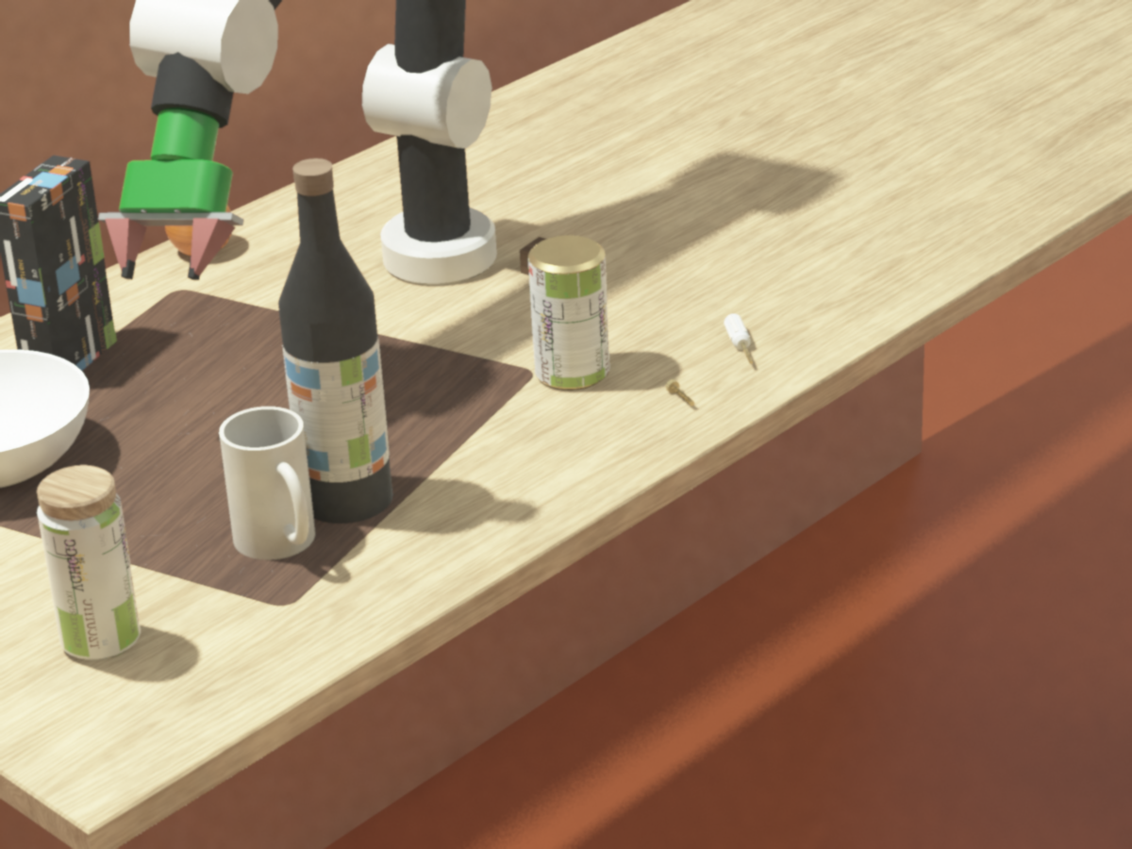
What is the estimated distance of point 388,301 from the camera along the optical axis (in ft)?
8.219

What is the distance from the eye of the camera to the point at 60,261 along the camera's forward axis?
7.720ft

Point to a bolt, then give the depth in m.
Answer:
(675,389), 2.328 m

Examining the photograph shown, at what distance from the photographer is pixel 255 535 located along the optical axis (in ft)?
6.988

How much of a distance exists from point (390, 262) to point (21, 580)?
55.9 cm

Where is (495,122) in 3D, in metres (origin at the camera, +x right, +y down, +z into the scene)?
(-0.074, -0.319, 2.837)

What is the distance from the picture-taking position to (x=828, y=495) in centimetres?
387.9

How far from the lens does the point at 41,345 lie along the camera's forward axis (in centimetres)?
236.8

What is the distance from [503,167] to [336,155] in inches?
10.23

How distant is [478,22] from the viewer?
9.892 feet

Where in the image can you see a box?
[56, 263]

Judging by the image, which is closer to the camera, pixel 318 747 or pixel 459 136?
pixel 459 136

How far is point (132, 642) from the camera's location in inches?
80.23

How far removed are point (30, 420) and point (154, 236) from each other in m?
0.486

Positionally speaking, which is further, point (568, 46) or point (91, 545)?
point (568, 46)

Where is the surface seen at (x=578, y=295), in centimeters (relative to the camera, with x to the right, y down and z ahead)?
(1.1, -11.0, 229.8)

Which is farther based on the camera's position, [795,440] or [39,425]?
[795,440]

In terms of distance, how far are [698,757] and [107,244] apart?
3.678ft

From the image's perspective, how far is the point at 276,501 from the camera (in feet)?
6.935
